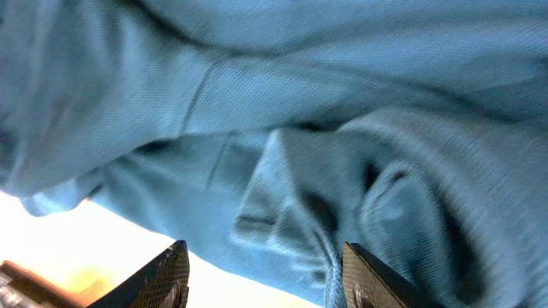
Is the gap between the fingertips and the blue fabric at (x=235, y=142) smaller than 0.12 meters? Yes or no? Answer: Yes
